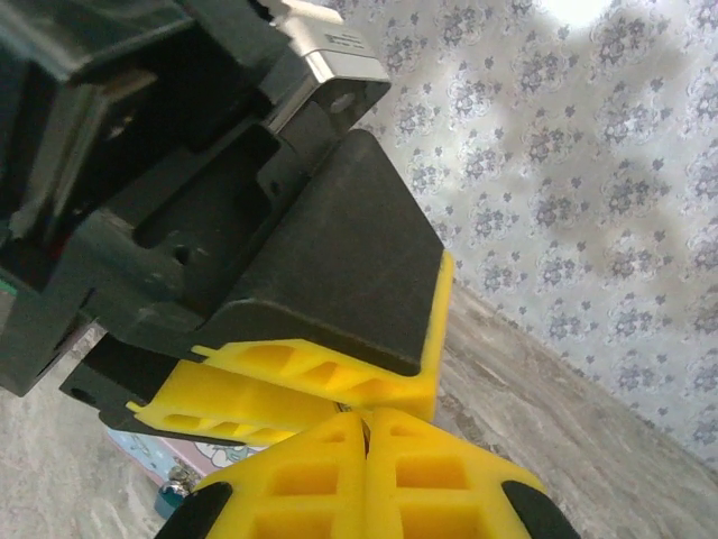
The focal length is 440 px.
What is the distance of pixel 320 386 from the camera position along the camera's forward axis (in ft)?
0.305

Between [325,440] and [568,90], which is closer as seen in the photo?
[325,440]

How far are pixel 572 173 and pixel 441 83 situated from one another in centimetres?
18.9

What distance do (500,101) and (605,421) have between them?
423 millimetres

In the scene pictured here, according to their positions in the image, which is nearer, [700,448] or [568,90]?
[568,90]

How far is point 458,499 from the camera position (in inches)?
2.36

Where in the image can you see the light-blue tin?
(140, 453)

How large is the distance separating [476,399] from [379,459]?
465mm

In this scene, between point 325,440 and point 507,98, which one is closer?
point 325,440

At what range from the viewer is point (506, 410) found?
0.504 m

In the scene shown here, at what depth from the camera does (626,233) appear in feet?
1.630

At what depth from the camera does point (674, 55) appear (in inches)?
16.53

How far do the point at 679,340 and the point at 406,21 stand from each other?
502 millimetres

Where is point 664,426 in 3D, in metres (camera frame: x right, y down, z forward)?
(0.391, 0.203, 0.559)

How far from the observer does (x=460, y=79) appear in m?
0.522

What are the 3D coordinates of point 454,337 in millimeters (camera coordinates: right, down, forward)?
(120, 88, 562)

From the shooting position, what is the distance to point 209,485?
0.065 meters

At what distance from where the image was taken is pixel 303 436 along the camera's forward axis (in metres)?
0.080
